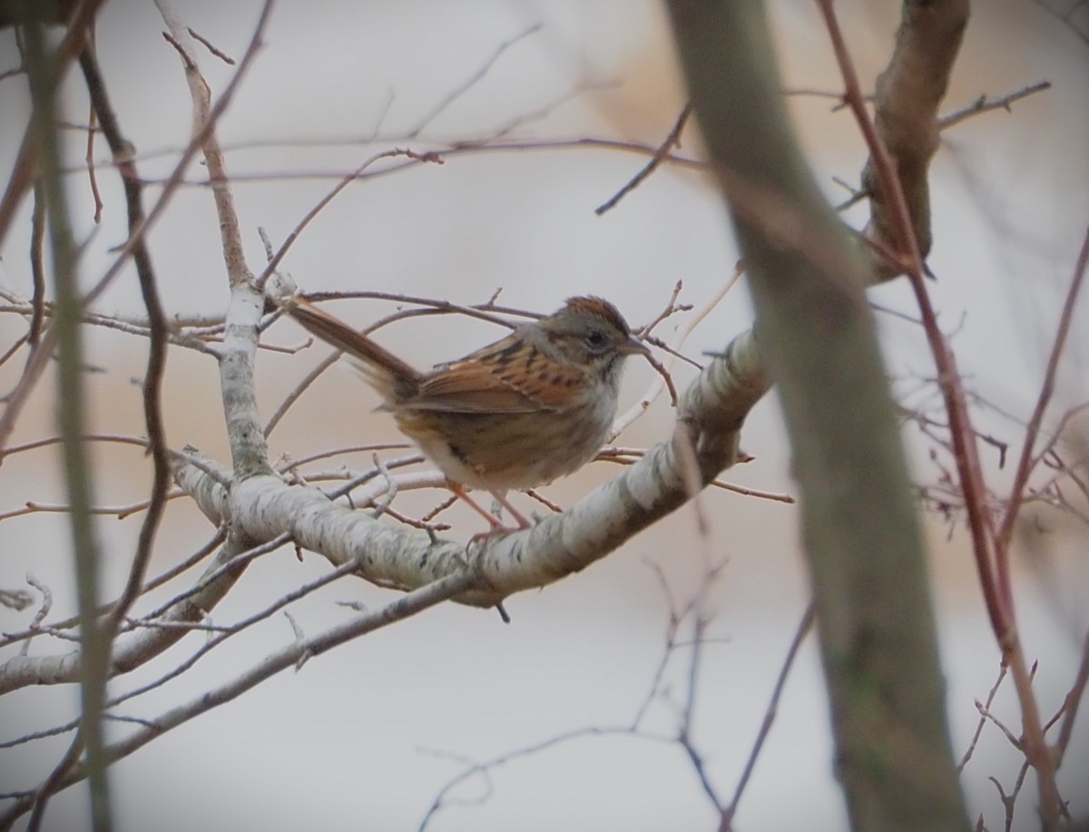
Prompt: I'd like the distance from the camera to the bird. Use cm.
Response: 58.1 centimetres

